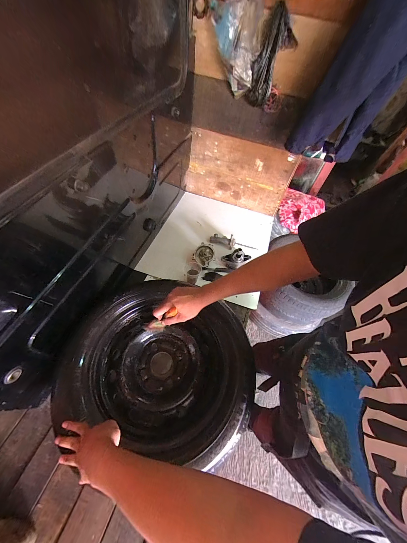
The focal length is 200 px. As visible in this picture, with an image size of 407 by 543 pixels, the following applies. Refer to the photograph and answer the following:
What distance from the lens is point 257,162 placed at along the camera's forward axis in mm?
982

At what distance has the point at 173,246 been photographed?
1.008m

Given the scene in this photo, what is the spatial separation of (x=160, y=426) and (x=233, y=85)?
1161 mm

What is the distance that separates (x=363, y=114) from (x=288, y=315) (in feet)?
3.179

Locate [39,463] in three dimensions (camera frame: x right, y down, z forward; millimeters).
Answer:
(-441, 515, 542)

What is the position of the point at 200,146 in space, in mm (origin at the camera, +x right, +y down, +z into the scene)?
(-17, -623, 1009)

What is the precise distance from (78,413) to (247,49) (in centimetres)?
113.8

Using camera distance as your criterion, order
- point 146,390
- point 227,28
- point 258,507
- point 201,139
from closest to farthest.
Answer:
point 258,507 < point 146,390 < point 227,28 < point 201,139

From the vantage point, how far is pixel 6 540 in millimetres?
413

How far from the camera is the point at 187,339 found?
2.084 ft

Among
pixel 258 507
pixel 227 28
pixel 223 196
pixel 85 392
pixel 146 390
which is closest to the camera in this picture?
pixel 258 507

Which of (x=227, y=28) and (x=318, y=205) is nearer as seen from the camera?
(x=227, y=28)

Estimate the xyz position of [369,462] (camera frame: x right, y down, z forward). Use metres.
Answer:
(0.159, 0.183, 0.193)

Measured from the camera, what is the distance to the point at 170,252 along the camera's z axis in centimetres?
98.9

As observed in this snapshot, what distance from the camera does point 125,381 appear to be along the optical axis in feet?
1.839

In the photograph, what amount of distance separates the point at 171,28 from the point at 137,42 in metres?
0.162

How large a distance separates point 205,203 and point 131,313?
81.0cm

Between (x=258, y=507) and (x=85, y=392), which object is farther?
(x=85, y=392)

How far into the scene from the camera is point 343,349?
277 millimetres

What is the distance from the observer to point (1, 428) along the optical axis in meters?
0.573

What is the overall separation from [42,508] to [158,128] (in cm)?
137.6

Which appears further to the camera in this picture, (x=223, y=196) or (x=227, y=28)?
(x=223, y=196)

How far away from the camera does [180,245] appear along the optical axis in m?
1.020
